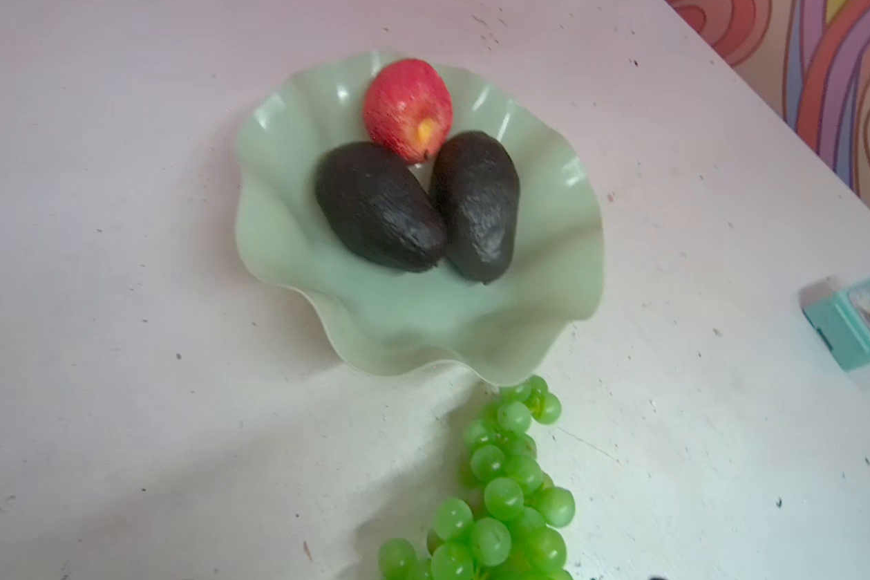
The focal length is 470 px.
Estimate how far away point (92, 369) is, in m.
0.25
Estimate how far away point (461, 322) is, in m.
0.31
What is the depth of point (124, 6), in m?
0.36
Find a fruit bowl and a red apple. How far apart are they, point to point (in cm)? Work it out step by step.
Fruit bowl: at (402, 322), depth ≈ 30.0 cm
Red apple: at (407, 100), depth ≈ 27.8 cm
Gap across the image ≈ 12.3 cm
Depth gap = 30.0 - 27.8 = 2.2 cm
Distance = sqrt(gap across the image^2 + depth gap^2) = sqrt(12.3^2 + 2.2^2) = 12.5 cm
